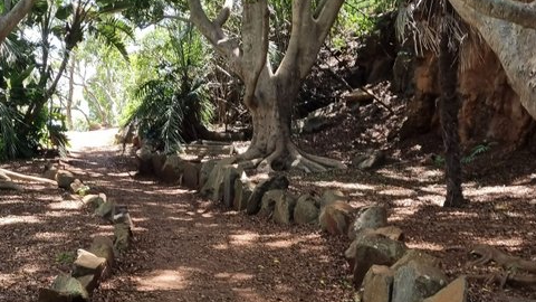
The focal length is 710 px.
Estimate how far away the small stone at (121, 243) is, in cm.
735.2
